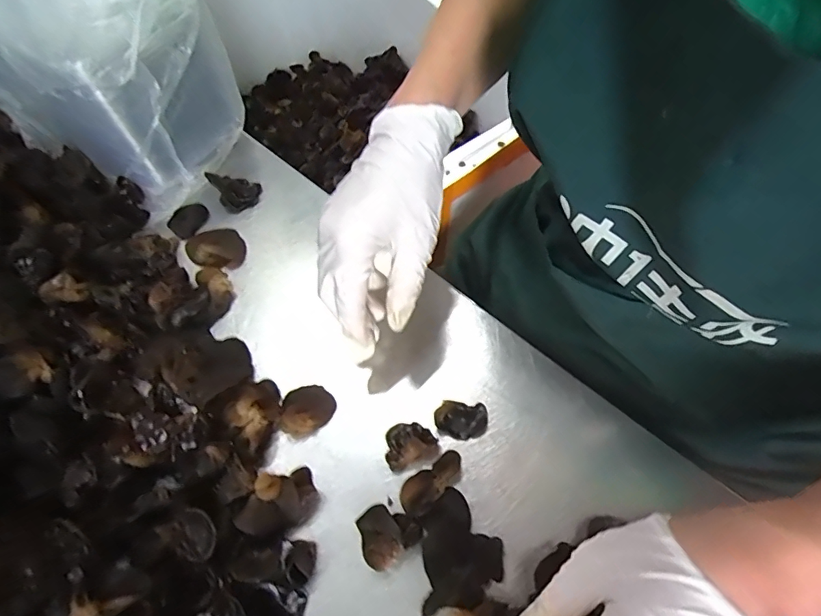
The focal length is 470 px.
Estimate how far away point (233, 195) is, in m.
0.404
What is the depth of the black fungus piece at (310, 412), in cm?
33.1
